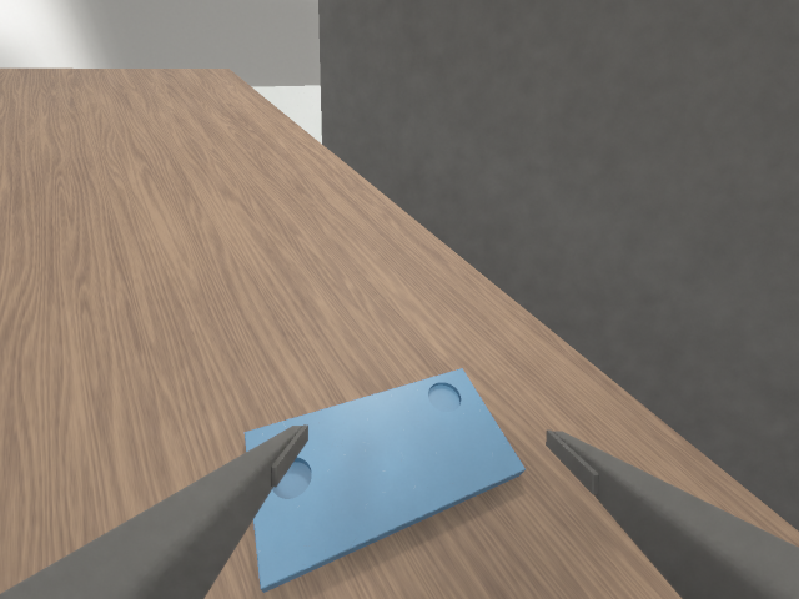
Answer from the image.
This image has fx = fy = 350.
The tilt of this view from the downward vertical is 47 degrees.
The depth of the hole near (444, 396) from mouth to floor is 0.4 cm.
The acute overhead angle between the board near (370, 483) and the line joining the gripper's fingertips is 24 degrees.
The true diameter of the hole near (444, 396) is 2.7 cm.
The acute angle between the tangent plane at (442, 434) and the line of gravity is 90 degrees.
